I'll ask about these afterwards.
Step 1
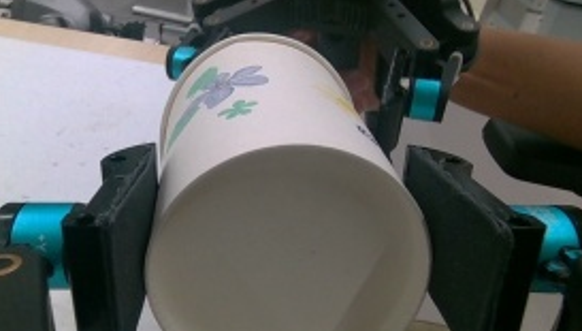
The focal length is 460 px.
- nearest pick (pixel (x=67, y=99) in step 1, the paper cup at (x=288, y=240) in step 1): The paper cup at (x=288, y=240) in step 1.
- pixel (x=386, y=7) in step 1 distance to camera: 21.1 centimetres.
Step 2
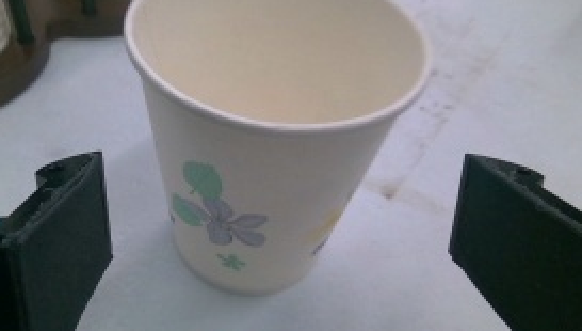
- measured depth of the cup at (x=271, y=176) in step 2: 9.9 centimetres.
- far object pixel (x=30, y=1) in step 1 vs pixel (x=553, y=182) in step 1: Pixel (x=30, y=1) in step 1.
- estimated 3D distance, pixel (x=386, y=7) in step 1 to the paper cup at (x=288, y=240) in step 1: 16.1 centimetres.
